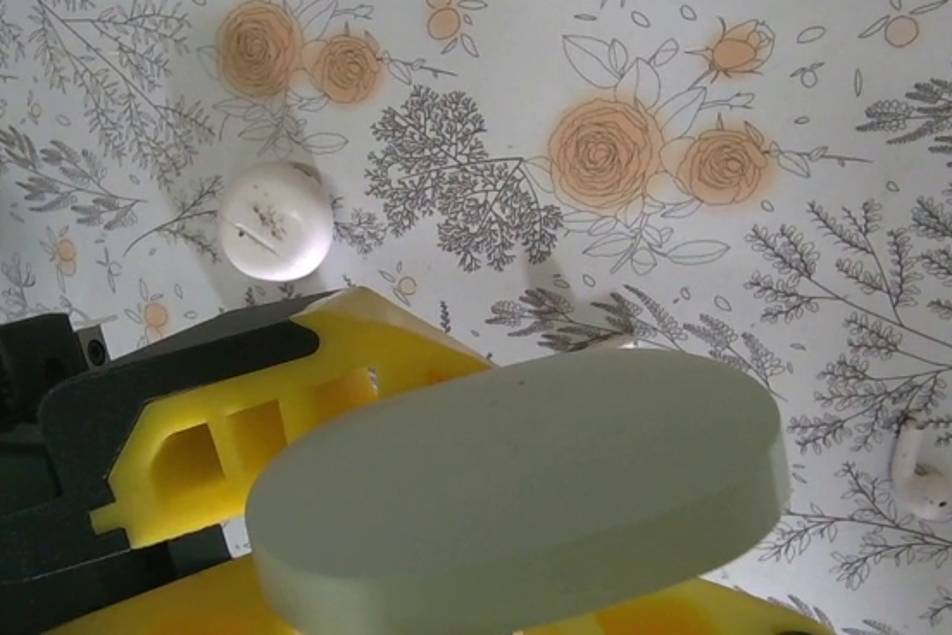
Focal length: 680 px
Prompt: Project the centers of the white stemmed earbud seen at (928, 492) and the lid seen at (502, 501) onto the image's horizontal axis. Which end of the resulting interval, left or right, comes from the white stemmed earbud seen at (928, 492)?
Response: Right.

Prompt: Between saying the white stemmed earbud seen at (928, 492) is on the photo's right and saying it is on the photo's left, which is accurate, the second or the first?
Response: The first.

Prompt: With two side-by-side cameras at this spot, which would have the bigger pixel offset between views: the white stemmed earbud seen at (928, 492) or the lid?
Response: The lid.

